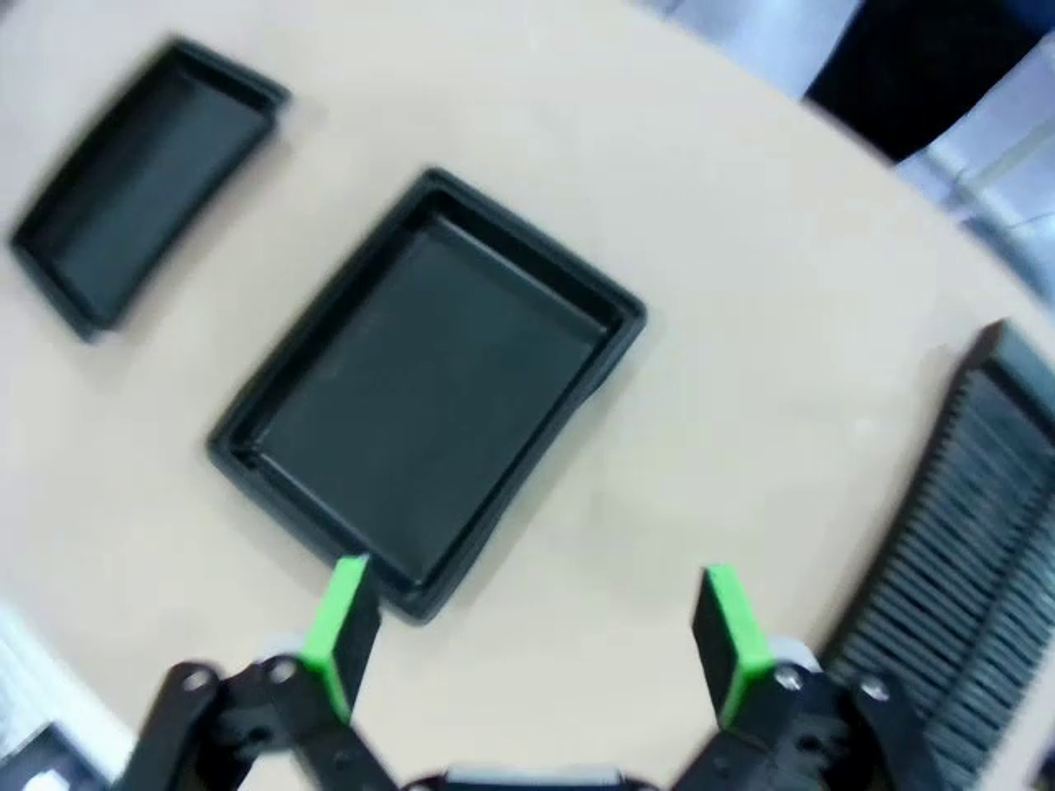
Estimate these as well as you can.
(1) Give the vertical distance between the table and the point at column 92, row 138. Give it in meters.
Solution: 0.02 meters
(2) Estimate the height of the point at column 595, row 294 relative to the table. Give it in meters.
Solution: 0.02 meters
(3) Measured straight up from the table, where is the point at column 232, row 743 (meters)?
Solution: 0.19 meters
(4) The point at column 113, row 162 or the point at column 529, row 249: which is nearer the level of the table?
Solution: the point at column 113, row 162
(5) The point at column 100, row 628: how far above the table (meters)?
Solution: 0.00 meters
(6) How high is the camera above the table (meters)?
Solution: 0.30 meters
